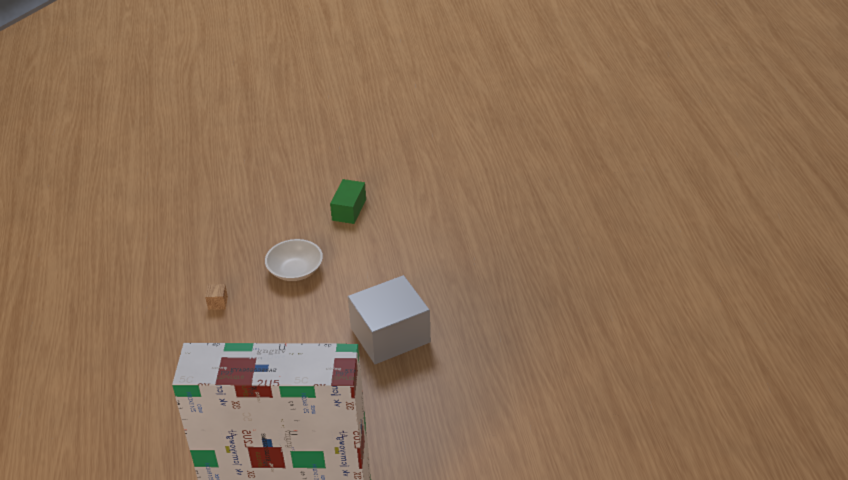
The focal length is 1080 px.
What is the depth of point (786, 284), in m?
1.576
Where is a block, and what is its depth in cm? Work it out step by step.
Position in the image: (348, 201)
Edges: (332, 198), (363, 203)
Span in the image = √((363 − 332)² + (203 − 198)²) = 31 px
Physical span ≈ 5.1 cm
Depth = focal length × physical span ÷ span in the image = 1080 × 5.1 ÷ 31 = 177.7 cm
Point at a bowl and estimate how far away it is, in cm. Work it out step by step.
Position in the image: (293, 259)
Edges: (265, 260), (321, 260)
Span in the image = 321 − 265 = 56 px
Physical span ≈ 8.4 cm
Depth = focal length × physical span ÷ span in the image = 1080 × 8.4 ÷ 56 = 162.0 cm
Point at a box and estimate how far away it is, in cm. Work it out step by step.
Position in the image: (389, 319)
Edges: (354, 333), (425, 304)
Span in the image = √((425 − 354)² + (333 − 304)²) = 77 px
Physical span ≈ 11.0 cm
Depth = focal length × physical span ÷ span in the image = 1080 × 11.0 ÷ 77 = 154.3 cm
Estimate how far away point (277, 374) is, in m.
1.055
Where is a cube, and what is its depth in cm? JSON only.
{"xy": [216, 296], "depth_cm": 155.1}
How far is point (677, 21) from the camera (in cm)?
214.5
